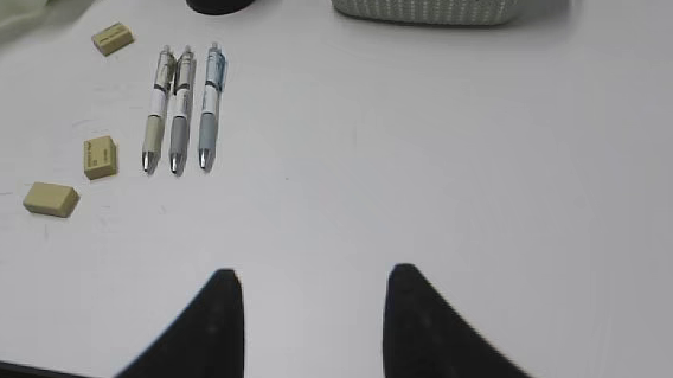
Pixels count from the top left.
Question: open gripper how much for one of the erasers? Give it in centimeters. Round it. Leave out the unit.
Answer: 2

Question: Please tell me the depth of the erasers as seen from the camera. Give it in centimeters. Round it. Leave out the unit.
Answer: 44

